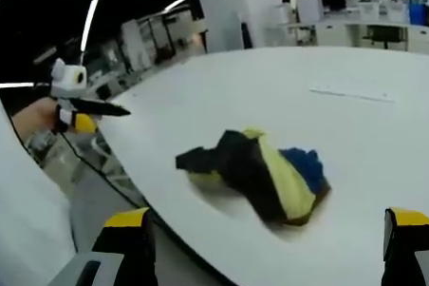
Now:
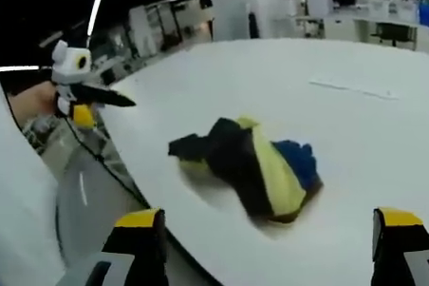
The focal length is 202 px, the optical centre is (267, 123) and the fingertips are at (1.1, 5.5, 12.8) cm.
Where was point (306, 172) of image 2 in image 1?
[313, 177]
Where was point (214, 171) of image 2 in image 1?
[225, 182]
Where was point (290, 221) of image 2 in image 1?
[303, 224]
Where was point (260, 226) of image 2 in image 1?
[275, 230]
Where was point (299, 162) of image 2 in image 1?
[306, 167]
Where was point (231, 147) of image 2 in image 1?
[239, 158]
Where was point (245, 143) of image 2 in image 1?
[253, 153]
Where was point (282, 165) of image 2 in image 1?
[291, 172]
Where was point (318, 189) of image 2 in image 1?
[326, 192]
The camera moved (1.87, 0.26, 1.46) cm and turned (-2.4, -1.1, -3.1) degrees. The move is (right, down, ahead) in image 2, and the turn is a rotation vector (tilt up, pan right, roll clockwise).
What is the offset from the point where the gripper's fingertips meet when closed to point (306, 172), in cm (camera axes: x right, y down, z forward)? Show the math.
Match in image 1: (313, 177)
Lens distortion: small
With the camera's turn undone = (313, 177) rotated by (2.4, 1.1, 3.1) degrees = (314, 171)
Disparity in x = 314 - 306 = 8 px, too small to triangulate
Estimated depth ≈ 32.9 cm
Right of the camera ≈ 6.5 cm
Down from the camera ≈ 8.2 cm
Offset = (right, down, depth) - fingertips = (6.5, 8.2, 32.9) - (1.1, 5.5, 12.8) = (5.4, 2.7, 20.1) cm
Between the fingers? no
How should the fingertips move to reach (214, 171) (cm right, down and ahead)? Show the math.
Match in image 1: (225, 182)
Lens distortion: small
With the camera's turn undone = (225, 182) rotated by (2.4, 1.1, 3.1) degrees = (227, 171)
Disparity in x = 227 - 214 = 13 px
Pixels from centre = 227 - 267 = -40 px
Depth = (focal length · move right - pixels from centre · move ahead) / disparity = (202 · 1.87 - (-40) · 1.46) / 13 = (377.74 - (-58.4)) / 13 = 436.14 / 13 = 33.5 cm
Right of the camera ≈ -9.3 cm
Down from the camera ≈ 8.3 cm
Offset = (right, down, depth) - fingertips = (-9.3, 8.3, 33.5) - (1.1, 5.5, 12.8) = (-10.4, 2.8, 20.7) cm
Between the fingers? no
